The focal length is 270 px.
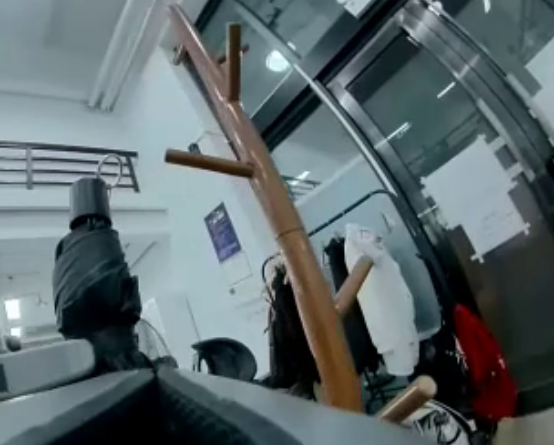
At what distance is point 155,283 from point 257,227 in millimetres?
1577

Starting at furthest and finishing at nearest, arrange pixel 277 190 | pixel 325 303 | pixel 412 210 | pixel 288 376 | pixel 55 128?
pixel 55 128 > pixel 412 210 > pixel 288 376 > pixel 277 190 > pixel 325 303

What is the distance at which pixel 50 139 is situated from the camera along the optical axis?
2349mm

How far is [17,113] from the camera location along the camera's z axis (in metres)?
2.187

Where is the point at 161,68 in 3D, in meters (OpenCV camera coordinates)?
(-1.189, -1.819, 2.772)

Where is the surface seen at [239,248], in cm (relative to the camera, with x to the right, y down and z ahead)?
(-27.8, 20.2, 213.2)

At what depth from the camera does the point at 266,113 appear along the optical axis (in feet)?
7.428

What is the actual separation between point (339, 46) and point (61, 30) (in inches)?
135.93

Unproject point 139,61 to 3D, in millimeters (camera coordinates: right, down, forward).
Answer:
(-1571, -2126, 2947)

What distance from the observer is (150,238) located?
2661 millimetres

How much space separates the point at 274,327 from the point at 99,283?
1.608m

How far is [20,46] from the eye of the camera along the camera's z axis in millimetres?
2212

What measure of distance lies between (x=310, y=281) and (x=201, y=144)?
2.342 metres

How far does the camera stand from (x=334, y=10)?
201.3 cm

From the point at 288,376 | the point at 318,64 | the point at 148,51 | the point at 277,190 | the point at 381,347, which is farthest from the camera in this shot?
the point at 148,51

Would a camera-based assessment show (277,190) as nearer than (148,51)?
Yes

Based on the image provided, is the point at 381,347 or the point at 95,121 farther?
the point at 95,121

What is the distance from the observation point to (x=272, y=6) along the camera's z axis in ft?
7.678

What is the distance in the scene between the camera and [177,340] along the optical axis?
2.259 m

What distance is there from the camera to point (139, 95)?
3068 mm

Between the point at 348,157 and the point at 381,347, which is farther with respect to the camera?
the point at 348,157

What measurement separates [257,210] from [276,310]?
2.988ft

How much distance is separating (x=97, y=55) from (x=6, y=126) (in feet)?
5.901
